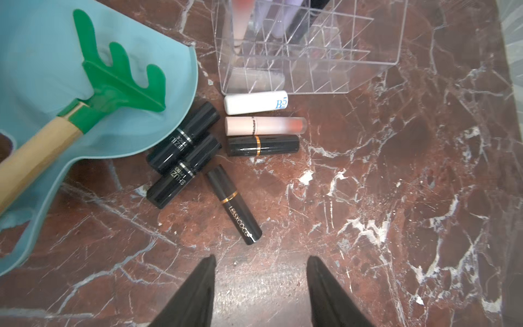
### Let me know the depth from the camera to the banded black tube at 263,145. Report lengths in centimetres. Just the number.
19.0

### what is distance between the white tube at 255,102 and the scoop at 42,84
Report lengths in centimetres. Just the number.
17.9

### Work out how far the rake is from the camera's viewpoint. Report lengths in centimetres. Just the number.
15.7

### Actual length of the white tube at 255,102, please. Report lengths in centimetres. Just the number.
7.1

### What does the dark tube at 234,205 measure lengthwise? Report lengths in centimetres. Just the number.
7.9

